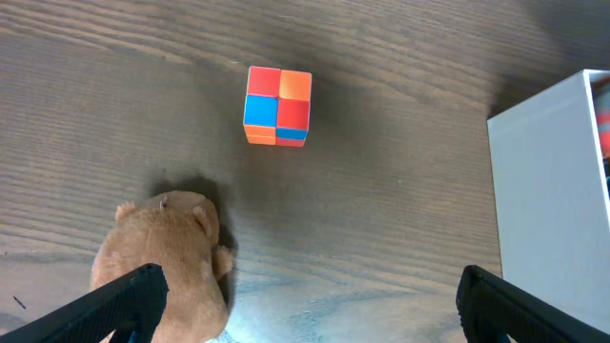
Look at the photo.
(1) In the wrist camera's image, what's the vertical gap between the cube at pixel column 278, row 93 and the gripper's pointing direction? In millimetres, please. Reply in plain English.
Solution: I'd say 21 millimeters up.
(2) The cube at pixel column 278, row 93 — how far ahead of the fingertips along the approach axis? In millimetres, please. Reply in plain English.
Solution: Approximately 171 millimeters.
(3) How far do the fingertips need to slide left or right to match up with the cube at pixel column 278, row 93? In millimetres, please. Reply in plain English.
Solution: Should be 22 millimeters to the left.
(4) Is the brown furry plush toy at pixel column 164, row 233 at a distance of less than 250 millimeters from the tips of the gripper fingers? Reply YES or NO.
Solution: YES
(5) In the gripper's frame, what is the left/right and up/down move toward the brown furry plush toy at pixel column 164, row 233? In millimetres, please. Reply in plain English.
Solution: You'd move 87 millimeters to the left and 45 millimeters down.
